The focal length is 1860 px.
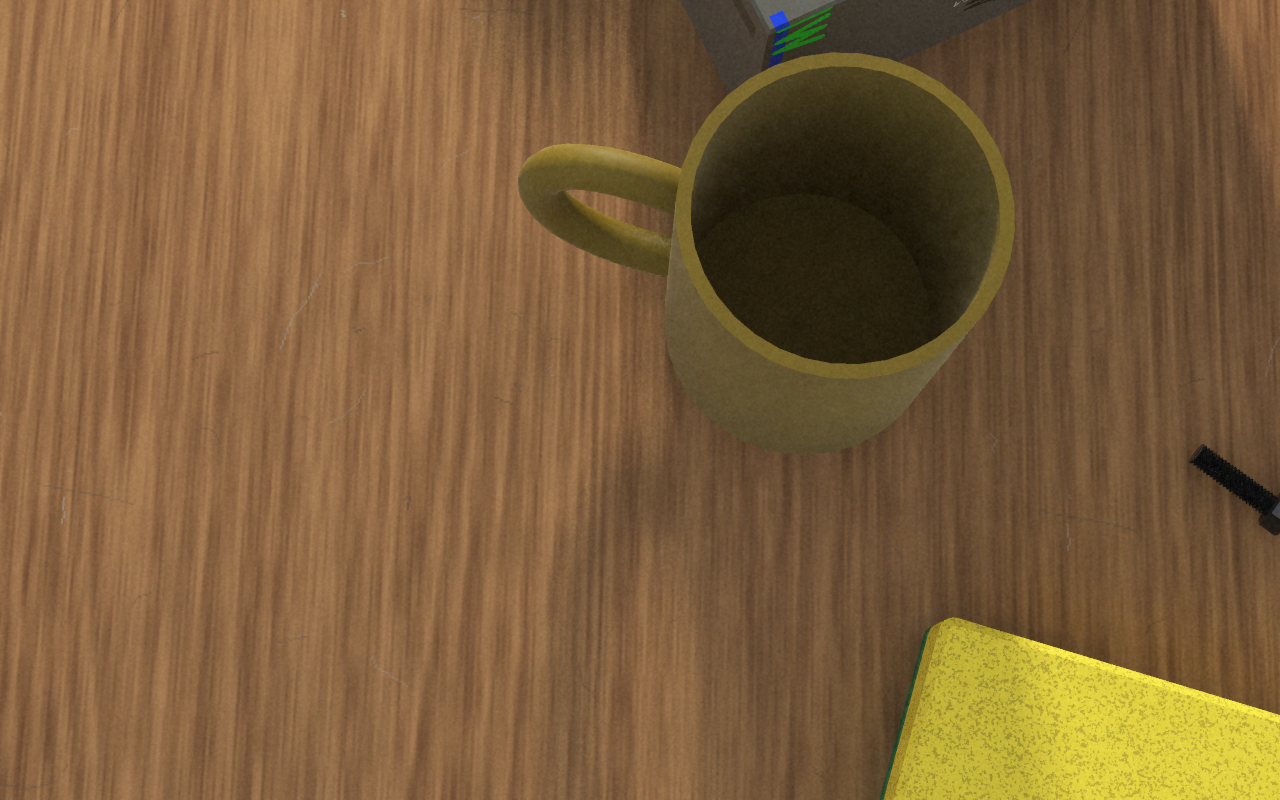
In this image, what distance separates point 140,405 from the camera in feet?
1.497

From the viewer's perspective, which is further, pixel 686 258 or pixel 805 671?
pixel 805 671

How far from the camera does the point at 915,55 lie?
477 millimetres

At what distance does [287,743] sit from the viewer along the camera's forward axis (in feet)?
1.446

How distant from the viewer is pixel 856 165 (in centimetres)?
43.8

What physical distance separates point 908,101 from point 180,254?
0.618 ft

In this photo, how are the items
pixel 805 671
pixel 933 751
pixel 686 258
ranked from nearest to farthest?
pixel 686 258, pixel 933 751, pixel 805 671

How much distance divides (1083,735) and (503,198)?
191 millimetres

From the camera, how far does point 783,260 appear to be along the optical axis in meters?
0.462

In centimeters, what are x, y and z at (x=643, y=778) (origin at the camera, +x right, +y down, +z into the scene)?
(0.1, 9.0, 44.0)

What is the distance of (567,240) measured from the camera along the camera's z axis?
1.429 feet

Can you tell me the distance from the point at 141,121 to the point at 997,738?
259 mm

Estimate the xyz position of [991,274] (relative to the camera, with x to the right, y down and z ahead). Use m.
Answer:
(0.071, -0.025, 0.373)

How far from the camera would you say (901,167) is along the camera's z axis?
16.72 inches

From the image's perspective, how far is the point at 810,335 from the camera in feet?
1.502

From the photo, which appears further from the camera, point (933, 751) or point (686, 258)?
point (933, 751)

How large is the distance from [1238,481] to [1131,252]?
0.208 feet

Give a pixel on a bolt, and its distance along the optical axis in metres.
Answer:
[1240, 486], 0.449 metres
